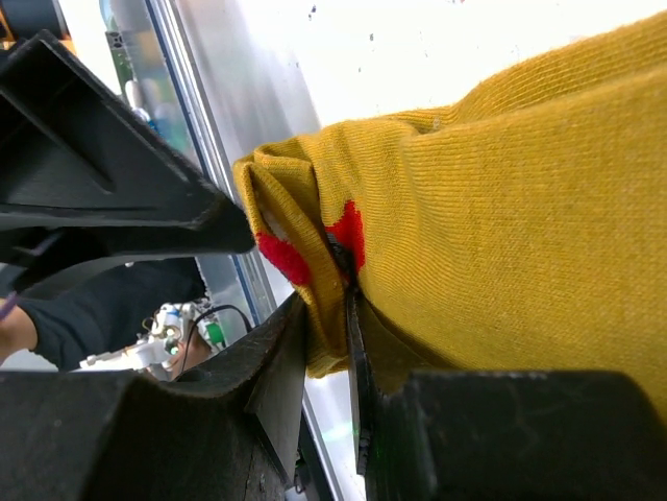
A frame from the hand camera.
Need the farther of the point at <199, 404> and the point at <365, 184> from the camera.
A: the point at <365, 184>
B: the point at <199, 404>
A
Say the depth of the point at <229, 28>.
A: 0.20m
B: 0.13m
A
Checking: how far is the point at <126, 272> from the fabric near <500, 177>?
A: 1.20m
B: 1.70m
A
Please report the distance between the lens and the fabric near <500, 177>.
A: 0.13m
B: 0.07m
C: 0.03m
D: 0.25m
B
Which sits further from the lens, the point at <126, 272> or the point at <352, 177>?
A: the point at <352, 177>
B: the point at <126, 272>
B
